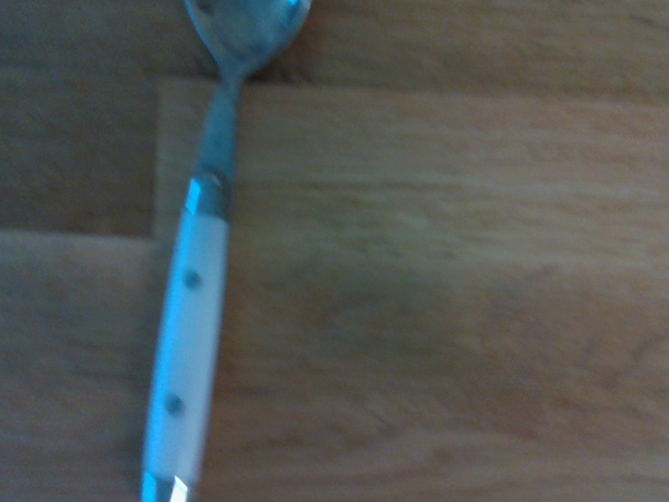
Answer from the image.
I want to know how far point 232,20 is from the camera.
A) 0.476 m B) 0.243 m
B) 0.243 m
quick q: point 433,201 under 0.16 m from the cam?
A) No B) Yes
A) No
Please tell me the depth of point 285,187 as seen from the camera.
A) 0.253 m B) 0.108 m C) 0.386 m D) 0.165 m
A) 0.253 m
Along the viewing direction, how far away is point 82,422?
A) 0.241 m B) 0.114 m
A) 0.241 m
